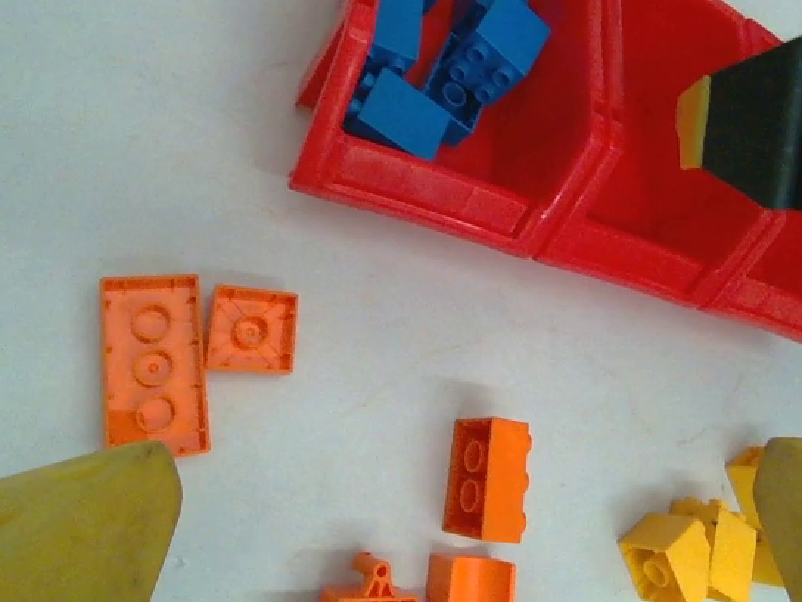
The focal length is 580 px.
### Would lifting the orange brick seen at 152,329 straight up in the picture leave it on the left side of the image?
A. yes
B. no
A

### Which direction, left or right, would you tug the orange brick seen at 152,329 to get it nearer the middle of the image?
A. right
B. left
A

